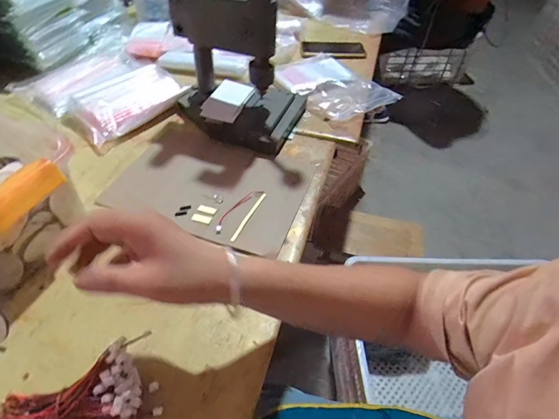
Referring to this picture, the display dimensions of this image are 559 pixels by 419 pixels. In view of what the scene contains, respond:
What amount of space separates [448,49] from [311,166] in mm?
1952

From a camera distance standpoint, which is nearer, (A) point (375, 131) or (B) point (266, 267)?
(B) point (266, 267)

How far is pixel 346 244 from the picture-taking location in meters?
1.150

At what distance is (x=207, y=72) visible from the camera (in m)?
0.663

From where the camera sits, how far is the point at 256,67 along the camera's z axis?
0.619m

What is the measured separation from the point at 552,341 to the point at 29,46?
36.42 inches

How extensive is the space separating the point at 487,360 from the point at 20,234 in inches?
18.76

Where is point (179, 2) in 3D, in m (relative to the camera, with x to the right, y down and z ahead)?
(-0.157, -0.326, 0.579)

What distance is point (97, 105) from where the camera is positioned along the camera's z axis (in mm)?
651

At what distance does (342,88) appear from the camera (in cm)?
78.5

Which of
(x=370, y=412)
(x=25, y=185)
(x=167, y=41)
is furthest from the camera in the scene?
(x=167, y=41)

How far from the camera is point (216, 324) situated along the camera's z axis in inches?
16.29

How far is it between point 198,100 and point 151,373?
0.481 meters

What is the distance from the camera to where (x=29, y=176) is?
14.71 inches

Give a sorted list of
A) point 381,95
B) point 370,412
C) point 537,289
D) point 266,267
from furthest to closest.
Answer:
point 381,95 → point 370,412 → point 266,267 → point 537,289

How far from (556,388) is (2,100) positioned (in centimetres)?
91.6

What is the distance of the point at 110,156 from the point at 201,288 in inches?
16.41

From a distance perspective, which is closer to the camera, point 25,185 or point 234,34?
point 25,185

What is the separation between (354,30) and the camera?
1.028 meters

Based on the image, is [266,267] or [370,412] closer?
[266,267]

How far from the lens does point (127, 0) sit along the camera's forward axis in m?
0.957

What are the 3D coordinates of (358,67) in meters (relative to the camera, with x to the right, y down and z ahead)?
(0.201, -0.360, 0.934)

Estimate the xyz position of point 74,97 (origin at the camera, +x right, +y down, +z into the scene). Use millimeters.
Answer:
(-369, -201, 659)
